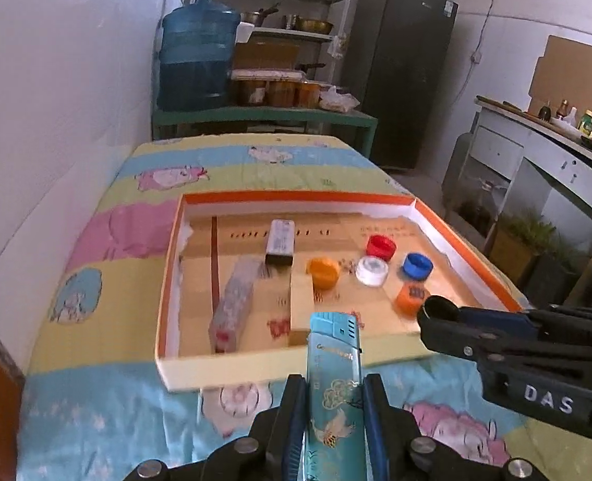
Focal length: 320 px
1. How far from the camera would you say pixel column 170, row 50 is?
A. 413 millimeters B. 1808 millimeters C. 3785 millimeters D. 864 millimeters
D
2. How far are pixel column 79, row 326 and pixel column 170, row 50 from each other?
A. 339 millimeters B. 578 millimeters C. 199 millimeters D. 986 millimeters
D
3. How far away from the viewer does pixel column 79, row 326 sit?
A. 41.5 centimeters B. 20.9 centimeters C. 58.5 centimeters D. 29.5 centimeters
B
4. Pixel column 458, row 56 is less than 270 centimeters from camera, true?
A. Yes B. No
A
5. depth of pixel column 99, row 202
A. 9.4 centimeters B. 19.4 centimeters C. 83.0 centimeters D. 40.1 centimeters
D
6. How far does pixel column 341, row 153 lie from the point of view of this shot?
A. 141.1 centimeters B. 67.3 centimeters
B
